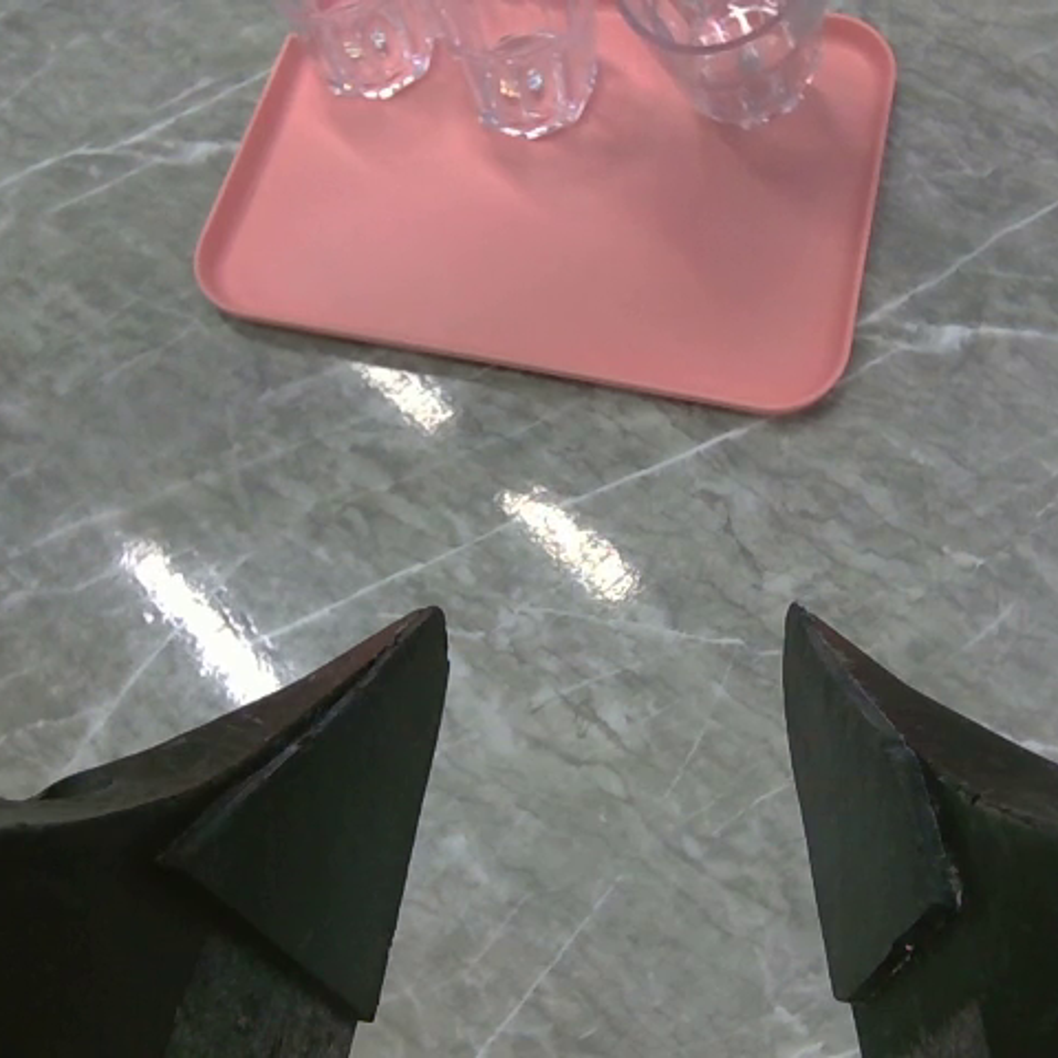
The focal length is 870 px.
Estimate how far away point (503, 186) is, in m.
0.421
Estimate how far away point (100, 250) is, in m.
0.424
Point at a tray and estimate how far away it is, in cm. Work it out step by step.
Pixel: (664, 252)
Opposite edges: (252, 122), (869, 225)
Size in the image = sqrt((869 - 252)**2 + (225 - 122)**2) = 626 px
Real size ~ 31.0 cm
Depth = focal length * real size / size in the image = 870 * 31.0 / 626 = 43.1 cm
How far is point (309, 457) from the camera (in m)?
0.385
